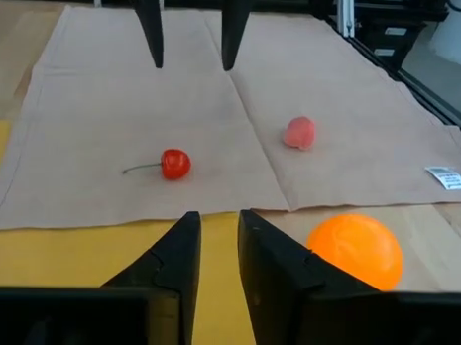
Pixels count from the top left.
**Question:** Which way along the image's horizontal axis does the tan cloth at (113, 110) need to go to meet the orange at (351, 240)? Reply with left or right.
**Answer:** right

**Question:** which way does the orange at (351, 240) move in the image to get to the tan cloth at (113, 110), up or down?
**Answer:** up

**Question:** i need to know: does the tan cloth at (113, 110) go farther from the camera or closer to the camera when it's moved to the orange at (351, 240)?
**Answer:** closer

